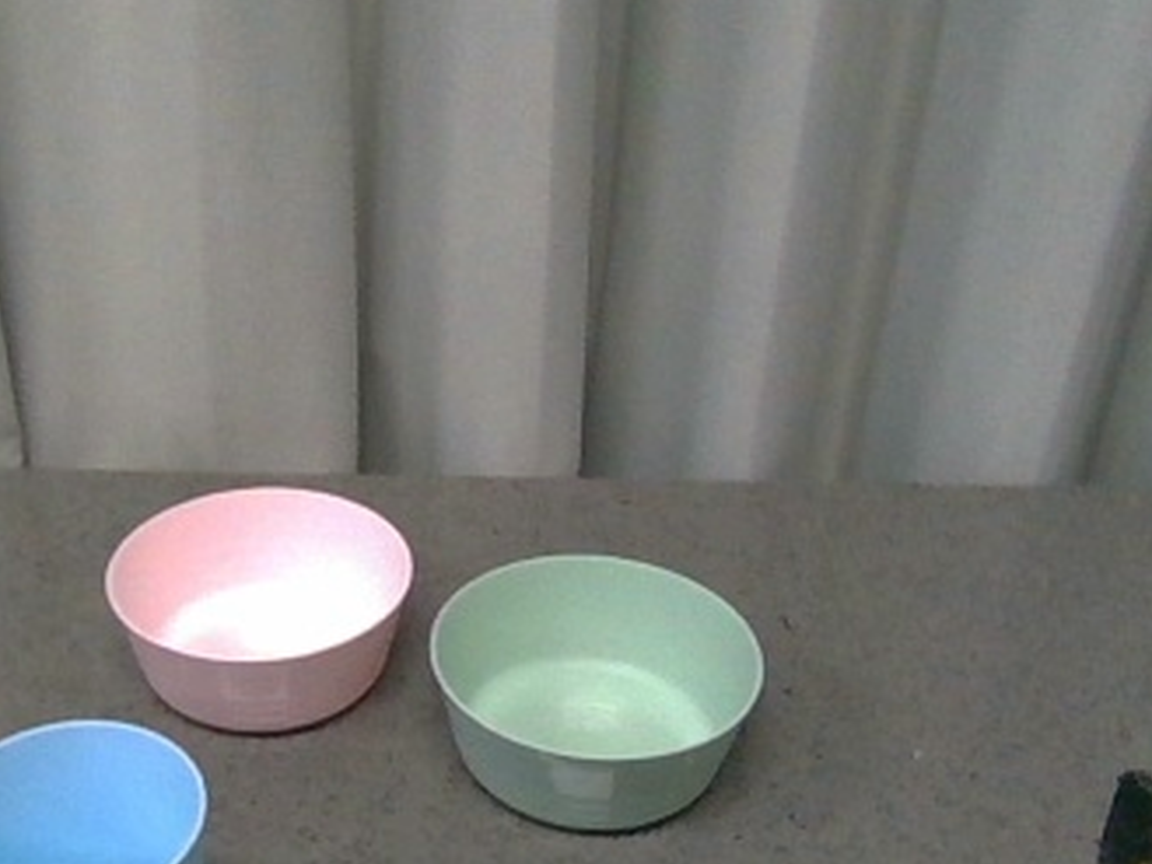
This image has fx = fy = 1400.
Can you tell how far the pale green round bowl @ (600, 673) is from the camera? Measure in centimetres.
=> 55.5 cm
How wide must the gripper open to fit around the pale green round bowl @ (600, 673)? Measure in centimetres.
=> 11.5 cm
The pink round plastic bowl @ (257, 599): how wide? Measure in centimetres.
=> 11.4 cm
